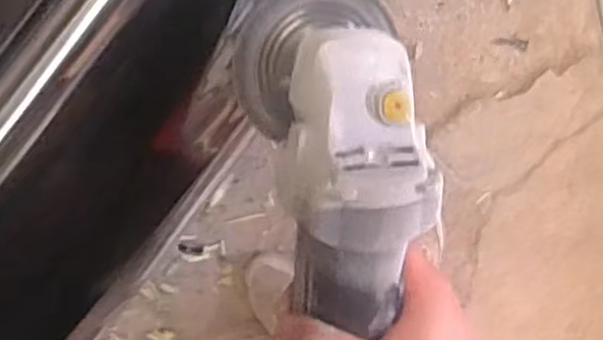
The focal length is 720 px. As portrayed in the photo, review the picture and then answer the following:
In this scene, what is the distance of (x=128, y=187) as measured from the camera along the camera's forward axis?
0.767 meters

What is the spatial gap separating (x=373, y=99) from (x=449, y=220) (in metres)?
1.070

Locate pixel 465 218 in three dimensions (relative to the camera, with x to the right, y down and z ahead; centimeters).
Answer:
(31.7, 9.3, 136.5)

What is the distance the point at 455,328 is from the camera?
35.2cm

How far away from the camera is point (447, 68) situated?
4.551ft

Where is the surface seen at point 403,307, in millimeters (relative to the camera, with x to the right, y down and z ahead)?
(51, 68, 358)

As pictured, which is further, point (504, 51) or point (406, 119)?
point (504, 51)

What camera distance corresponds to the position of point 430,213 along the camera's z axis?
336 mm

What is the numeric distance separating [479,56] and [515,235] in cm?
35.6

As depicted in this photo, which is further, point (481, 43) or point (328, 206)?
point (481, 43)

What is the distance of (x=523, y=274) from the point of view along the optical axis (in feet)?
4.527

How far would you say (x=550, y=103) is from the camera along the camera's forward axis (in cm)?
133.4

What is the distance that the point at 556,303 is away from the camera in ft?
4.608

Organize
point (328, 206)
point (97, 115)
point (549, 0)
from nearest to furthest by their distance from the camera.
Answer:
point (328, 206)
point (97, 115)
point (549, 0)

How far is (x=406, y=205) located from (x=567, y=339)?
1262 mm

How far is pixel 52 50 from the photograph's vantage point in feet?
1.057

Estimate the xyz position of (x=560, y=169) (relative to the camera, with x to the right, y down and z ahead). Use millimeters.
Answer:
(504, 0, 1347)

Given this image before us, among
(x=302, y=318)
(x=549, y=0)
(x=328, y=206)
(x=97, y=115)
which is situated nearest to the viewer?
(x=328, y=206)

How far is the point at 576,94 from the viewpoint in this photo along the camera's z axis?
1329 millimetres

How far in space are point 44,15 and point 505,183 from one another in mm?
1159

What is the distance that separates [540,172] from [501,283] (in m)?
0.230

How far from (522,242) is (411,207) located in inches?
44.12

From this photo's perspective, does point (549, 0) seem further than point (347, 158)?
Yes
